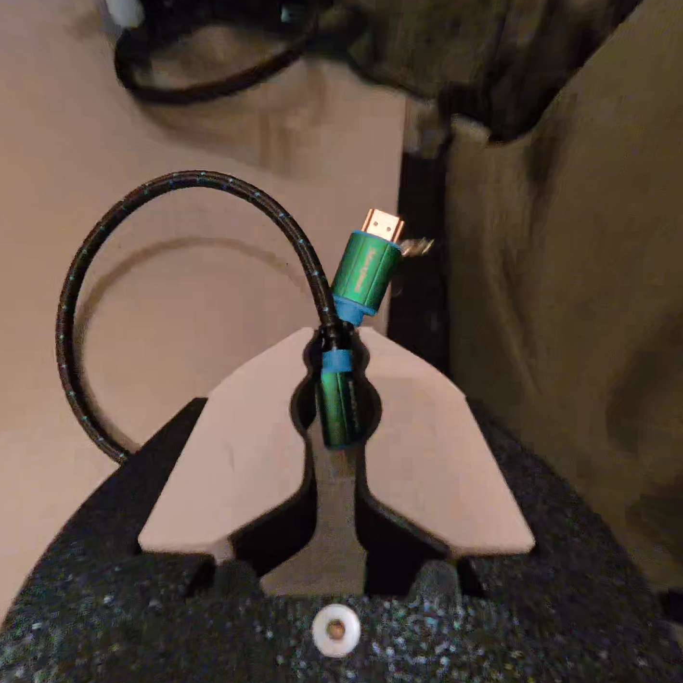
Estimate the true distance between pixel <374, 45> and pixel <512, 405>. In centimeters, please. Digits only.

25.6

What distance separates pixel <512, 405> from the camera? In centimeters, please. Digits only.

20.7

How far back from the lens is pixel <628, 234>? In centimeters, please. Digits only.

18.6

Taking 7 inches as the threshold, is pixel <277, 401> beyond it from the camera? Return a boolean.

False

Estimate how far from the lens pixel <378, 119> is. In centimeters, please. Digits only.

29.3

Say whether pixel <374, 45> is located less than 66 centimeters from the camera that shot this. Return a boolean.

True

